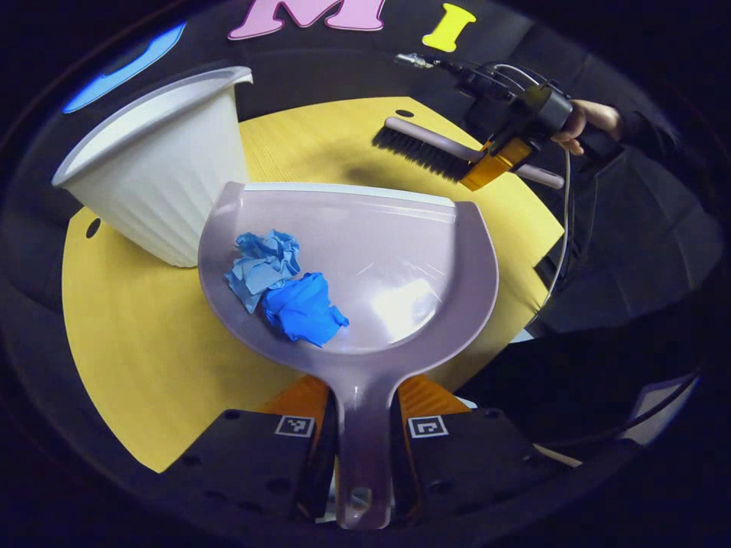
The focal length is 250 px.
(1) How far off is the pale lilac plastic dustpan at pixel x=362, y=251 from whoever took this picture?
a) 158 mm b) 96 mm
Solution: a)
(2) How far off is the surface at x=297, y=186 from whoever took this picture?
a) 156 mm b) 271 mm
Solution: a)
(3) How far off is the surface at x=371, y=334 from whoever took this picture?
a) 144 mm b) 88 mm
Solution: a)
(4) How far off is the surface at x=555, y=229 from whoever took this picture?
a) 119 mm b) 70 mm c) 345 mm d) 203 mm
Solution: c)
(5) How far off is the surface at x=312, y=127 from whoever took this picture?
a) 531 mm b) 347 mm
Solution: b)
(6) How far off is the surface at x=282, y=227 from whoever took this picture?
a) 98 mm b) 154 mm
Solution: b)
